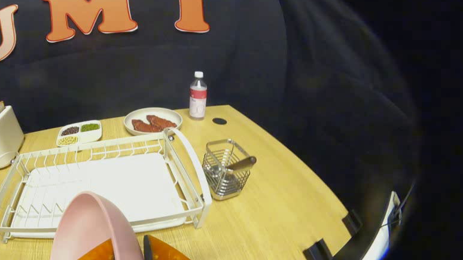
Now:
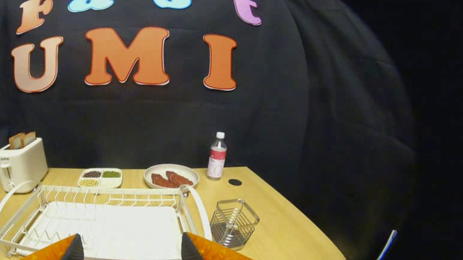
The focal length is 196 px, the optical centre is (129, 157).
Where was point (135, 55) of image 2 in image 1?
[98, 7]
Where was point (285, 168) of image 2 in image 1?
[269, 107]
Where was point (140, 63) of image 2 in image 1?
[104, 13]
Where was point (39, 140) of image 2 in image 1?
[8, 108]
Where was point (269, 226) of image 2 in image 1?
[262, 168]
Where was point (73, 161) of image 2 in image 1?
[47, 121]
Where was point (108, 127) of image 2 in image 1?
[77, 80]
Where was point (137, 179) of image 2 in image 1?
[117, 128]
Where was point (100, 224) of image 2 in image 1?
[86, 183]
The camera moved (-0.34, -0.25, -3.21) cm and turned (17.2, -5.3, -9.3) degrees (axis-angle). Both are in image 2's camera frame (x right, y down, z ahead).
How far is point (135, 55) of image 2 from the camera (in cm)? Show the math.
Match in image 1: (98, 7)
Lens distortion: too large to triangulate
Depth: about 68.7 cm
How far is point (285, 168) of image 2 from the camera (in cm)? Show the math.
Match in image 1: (269, 107)
Lens distortion: too large to triangulate
Depth: about 74.3 cm
